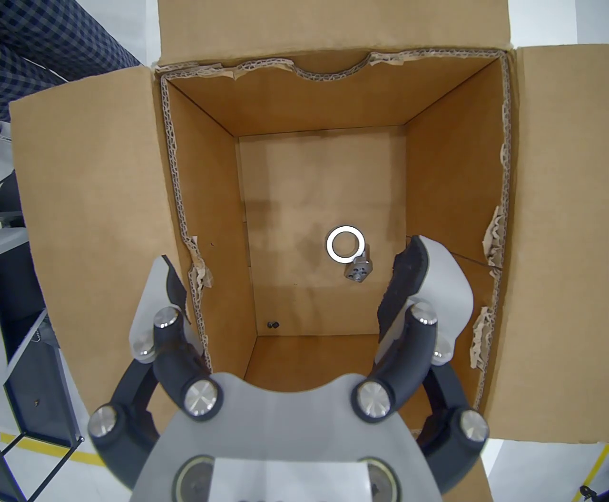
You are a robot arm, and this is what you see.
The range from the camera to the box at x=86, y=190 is 0.156 meters.
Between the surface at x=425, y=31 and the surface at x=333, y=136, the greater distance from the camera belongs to the surface at x=333, y=136.
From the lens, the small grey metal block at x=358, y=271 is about 0.300 meters away.
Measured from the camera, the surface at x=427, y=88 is 0.179 meters away.
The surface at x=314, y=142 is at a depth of 0.290 meters.
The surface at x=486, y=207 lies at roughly 0.161 meters from the camera.
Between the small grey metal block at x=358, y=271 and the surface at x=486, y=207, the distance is 0.165 meters.
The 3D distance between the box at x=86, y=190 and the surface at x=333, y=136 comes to 0.256 meters.
